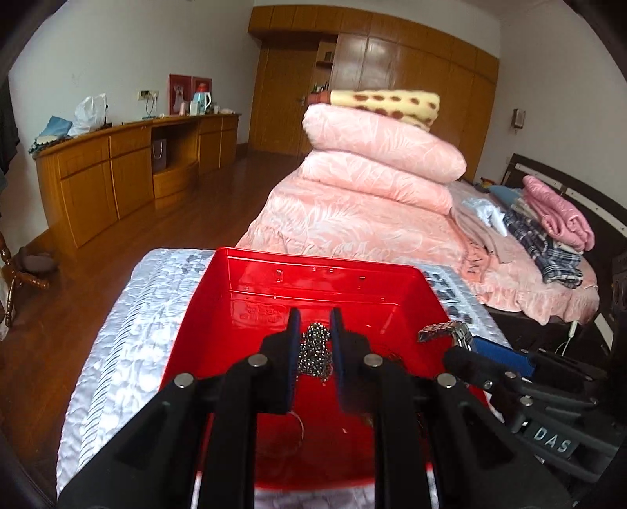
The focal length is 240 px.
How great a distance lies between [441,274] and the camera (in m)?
0.41

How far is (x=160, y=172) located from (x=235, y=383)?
6.328ft

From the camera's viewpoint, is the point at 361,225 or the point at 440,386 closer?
the point at 440,386

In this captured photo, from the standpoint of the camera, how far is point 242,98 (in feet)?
9.82

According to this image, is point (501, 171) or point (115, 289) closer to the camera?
point (115, 289)

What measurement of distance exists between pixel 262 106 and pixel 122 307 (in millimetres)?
4062

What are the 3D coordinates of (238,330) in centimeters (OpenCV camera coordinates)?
(-8.5, 8.0, 24.8)

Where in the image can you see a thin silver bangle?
(299, 427)

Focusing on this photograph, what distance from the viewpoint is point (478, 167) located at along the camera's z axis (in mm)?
2717

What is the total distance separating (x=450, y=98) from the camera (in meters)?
2.35

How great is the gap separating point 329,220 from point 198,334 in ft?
1.93

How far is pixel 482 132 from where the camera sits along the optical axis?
2458 mm

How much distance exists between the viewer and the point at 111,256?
96.4 centimetres

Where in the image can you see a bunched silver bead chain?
(314, 351)

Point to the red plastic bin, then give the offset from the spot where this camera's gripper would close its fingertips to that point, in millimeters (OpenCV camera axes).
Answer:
(243, 298), offset (-88, 16, 156)

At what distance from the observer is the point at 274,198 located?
0.76 meters

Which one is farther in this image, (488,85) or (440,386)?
(488,85)

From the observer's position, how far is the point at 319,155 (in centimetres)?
87.6

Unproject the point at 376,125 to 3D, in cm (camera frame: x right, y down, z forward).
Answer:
(21.7, -47.0, 75.3)

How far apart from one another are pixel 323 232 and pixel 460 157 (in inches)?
24.81
